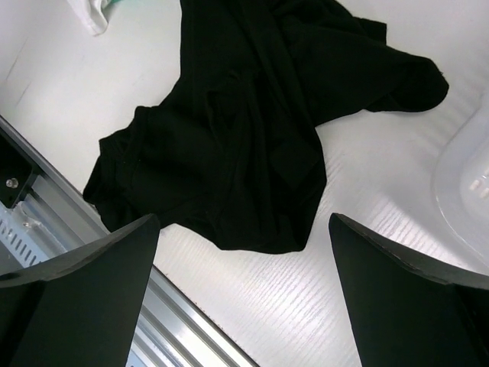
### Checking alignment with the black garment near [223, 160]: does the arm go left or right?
Left, judging by the image.

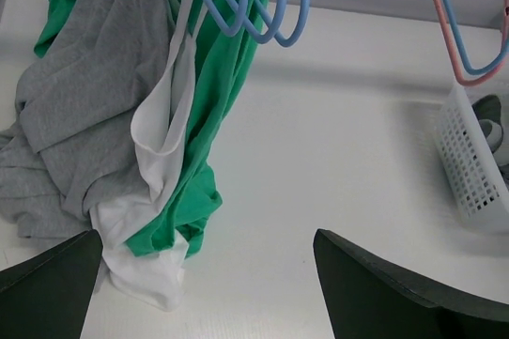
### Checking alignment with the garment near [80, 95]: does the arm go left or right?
Left, judging by the image.

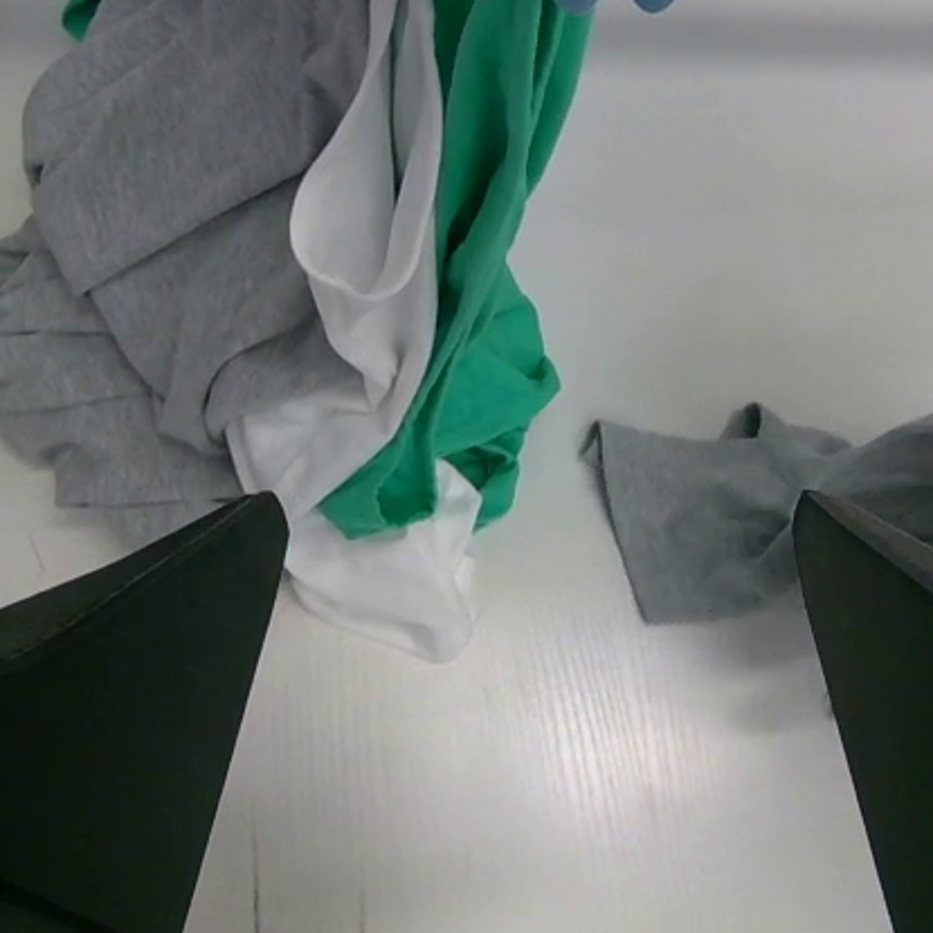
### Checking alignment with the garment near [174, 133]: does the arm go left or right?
Left, judging by the image.

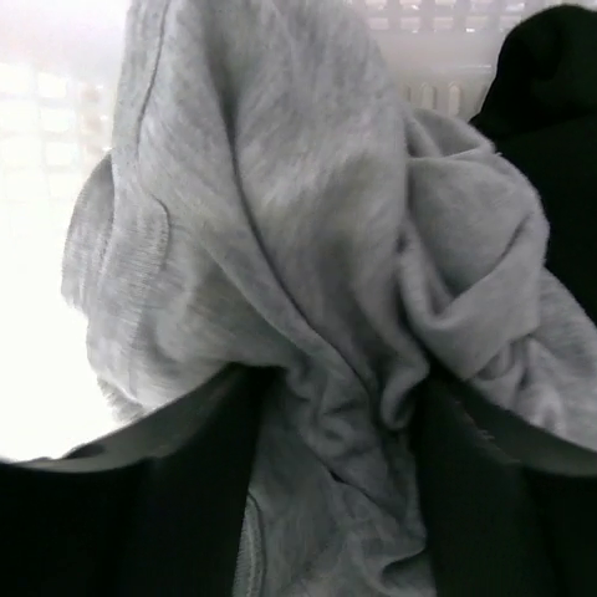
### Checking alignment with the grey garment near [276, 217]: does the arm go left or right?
Left, judging by the image.

